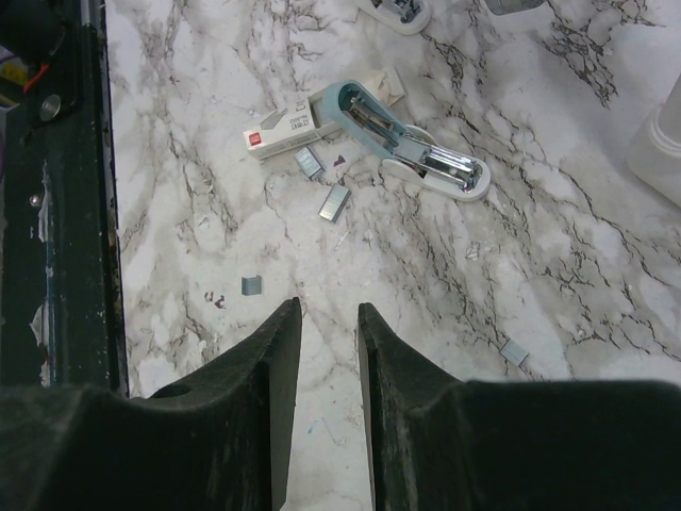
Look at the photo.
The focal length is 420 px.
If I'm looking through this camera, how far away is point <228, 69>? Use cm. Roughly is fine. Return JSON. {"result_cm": 36}
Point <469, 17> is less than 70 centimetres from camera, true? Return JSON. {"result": true}
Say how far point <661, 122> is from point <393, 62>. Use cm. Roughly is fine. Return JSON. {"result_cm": 18}
